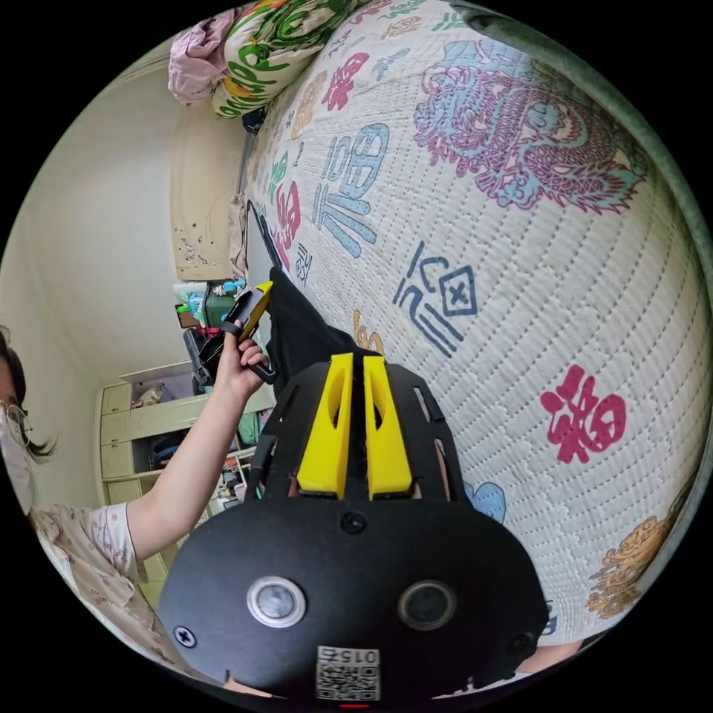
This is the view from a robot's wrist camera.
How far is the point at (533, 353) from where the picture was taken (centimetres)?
12.8 centimetres
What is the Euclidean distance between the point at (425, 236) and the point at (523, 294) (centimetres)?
11.3 centimetres
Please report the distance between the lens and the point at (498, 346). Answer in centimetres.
15.2 centimetres
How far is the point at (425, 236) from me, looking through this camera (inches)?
7.2 inches
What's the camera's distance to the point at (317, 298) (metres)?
0.425 metres
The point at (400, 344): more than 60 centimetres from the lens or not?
no
